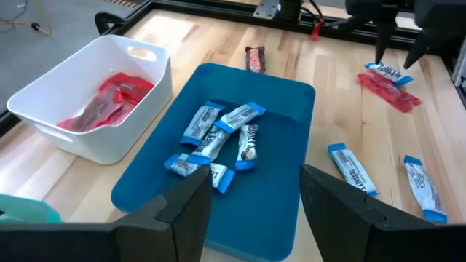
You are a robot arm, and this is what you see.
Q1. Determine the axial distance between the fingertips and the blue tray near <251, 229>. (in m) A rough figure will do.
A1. 0.13 meters.

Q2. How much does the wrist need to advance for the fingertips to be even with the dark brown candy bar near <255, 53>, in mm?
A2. 417 millimeters.

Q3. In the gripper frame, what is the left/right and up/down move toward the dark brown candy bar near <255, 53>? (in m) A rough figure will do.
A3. Right: 0.03 meters / up: 0.04 meters.

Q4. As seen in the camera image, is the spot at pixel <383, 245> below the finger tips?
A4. Yes.

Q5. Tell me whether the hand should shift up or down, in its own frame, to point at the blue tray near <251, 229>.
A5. Down.

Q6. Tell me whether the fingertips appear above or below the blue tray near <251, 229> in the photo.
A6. Above.

